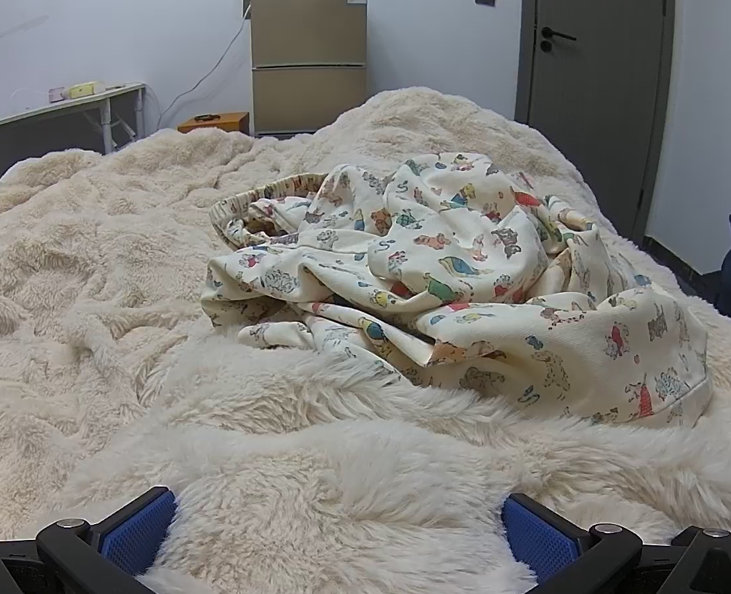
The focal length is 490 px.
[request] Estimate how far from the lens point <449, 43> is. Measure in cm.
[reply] 174.1 centimetres
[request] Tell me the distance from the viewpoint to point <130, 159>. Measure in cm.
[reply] 88.9 centimetres
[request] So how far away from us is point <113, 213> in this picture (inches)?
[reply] 23.8 inches
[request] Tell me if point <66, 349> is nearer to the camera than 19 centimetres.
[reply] Nope
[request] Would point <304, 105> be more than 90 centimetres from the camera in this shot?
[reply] Yep
